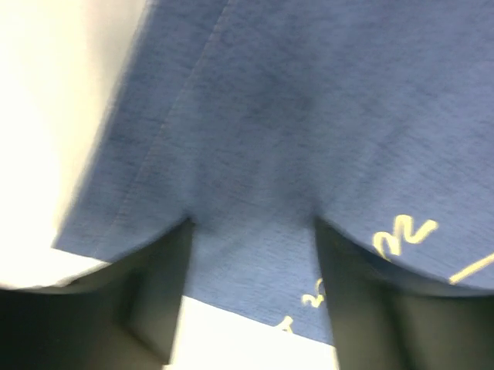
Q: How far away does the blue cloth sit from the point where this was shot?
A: 11.4 centimeters.
